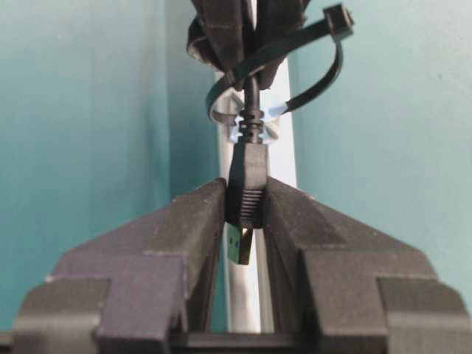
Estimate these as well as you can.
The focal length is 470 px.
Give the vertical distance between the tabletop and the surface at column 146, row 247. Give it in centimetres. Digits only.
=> 13.5
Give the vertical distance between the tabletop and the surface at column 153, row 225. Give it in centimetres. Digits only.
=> 12.4
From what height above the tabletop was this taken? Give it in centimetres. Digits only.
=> 20.7
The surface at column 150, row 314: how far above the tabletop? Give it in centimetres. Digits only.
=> 14.8
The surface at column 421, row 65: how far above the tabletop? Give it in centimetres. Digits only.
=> 0.0
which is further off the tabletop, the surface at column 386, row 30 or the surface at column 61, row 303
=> surface at column 61, row 303
